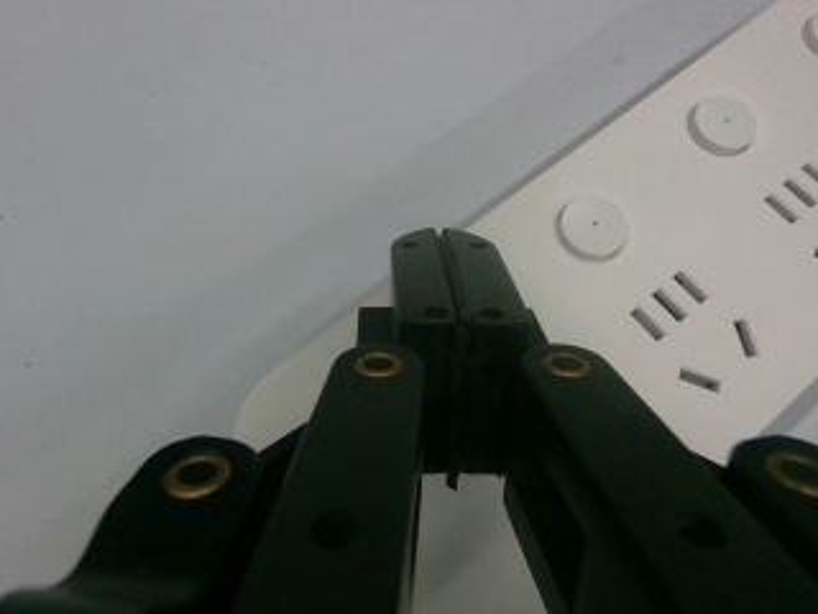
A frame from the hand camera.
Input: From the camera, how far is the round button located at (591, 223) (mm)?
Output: About 117 mm
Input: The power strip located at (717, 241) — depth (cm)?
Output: About 11.8 cm
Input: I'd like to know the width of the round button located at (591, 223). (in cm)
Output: About 1.4 cm
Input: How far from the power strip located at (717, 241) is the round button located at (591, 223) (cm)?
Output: About 2.7 cm
